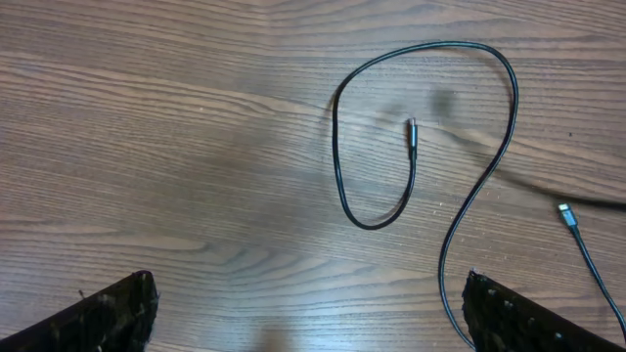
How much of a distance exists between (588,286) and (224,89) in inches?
18.15

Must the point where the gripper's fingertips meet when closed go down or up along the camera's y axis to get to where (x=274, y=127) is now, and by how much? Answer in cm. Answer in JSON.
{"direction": "up", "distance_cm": 8.4}

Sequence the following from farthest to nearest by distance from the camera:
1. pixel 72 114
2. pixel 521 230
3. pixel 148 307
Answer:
pixel 521 230 → pixel 72 114 → pixel 148 307

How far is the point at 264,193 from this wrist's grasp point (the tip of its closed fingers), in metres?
0.25

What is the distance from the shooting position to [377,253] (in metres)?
0.35

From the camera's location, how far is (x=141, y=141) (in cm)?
32.7

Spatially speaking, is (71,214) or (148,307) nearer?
(148,307)

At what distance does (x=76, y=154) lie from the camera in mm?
326

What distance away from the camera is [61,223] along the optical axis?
0.33 metres

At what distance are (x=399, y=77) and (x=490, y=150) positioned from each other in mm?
126

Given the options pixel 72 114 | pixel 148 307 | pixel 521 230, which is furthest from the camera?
pixel 521 230

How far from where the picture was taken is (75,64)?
31.8 centimetres

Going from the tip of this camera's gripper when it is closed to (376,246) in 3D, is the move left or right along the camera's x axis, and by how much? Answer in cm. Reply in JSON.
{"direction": "right", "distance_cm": 6.8}

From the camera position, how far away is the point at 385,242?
34.6 centimetres

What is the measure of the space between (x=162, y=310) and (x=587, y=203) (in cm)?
48.4

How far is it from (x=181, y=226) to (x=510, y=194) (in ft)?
1.17

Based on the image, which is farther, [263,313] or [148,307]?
[263,313]

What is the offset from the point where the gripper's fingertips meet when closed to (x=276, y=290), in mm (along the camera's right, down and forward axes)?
(-40, 91, 252)

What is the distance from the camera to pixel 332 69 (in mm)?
327

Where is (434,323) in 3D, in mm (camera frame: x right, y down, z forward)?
(136, 166, 357)

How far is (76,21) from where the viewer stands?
0.31 meters

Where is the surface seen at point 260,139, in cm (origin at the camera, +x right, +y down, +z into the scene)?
(-5.5, -3.8, 33.1)

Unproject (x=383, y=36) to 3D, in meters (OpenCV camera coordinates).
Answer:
(0.072, -0.144, 0.326)

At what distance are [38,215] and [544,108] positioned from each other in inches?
21.65

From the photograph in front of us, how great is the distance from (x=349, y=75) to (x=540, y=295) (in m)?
0.33

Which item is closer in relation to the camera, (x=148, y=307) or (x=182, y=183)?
(x=148, y=307)

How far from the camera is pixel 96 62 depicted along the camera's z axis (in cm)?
31.8
